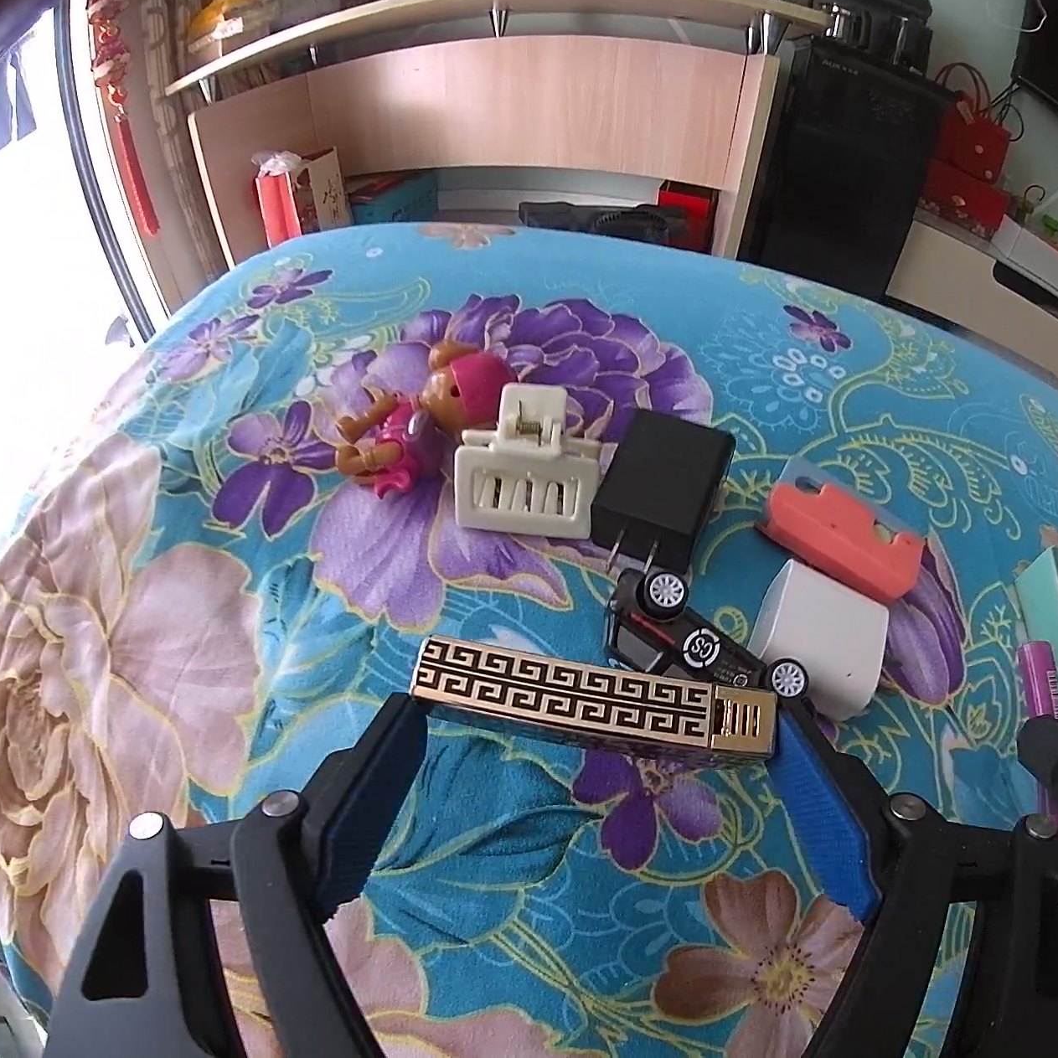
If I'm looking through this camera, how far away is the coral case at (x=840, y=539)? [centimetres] 17.9 centimetres.
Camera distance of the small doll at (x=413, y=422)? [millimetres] 184 millimetres.
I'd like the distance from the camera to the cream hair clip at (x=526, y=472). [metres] 0.176 metres.
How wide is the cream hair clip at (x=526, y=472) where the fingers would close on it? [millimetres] 50 millimetres.
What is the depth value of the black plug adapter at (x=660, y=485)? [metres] 0.176 metres.
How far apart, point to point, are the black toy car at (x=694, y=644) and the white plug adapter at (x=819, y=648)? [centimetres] 4.4 centimetres.
